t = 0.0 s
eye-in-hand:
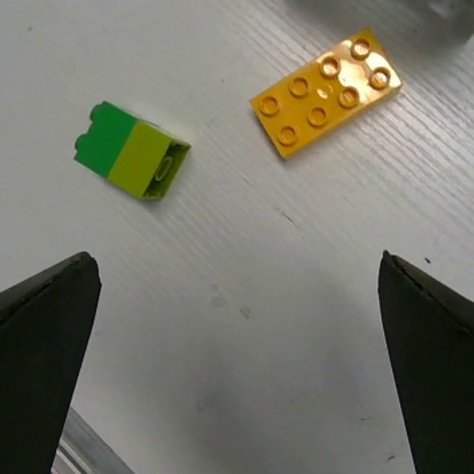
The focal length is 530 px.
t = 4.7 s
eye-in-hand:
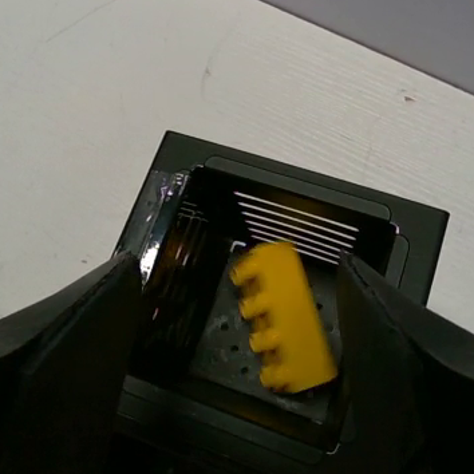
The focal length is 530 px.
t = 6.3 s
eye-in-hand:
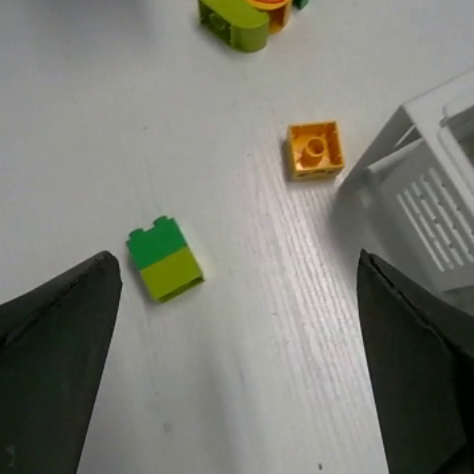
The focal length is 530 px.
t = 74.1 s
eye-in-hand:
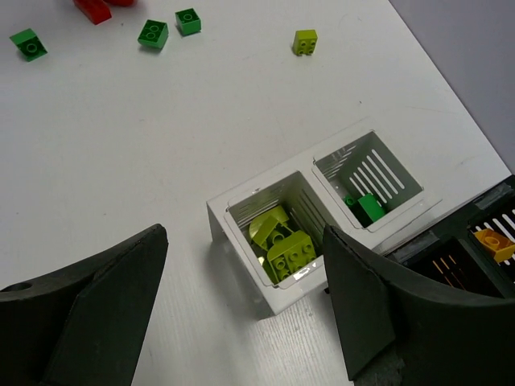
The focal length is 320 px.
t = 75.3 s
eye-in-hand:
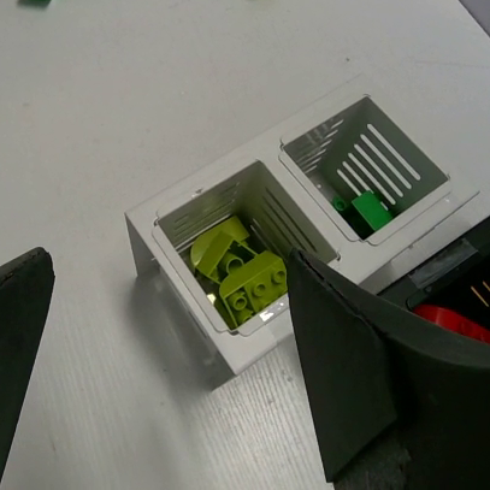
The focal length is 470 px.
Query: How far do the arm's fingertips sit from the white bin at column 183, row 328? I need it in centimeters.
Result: about 23.4cm
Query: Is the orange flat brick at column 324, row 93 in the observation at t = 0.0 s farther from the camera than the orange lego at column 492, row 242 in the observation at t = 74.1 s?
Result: nope
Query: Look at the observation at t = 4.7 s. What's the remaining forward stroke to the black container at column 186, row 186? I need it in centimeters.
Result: about 4.4cm
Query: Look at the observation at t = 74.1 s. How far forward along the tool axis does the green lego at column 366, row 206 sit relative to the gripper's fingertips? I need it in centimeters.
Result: about 12.7cm
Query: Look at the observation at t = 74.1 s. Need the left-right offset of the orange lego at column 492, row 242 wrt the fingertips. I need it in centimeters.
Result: 25.5cm to the right
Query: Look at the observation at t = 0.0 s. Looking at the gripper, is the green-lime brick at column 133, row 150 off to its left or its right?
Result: left
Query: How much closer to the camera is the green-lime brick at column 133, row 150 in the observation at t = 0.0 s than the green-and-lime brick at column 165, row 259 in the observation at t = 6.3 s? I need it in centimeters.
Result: 6.1cm
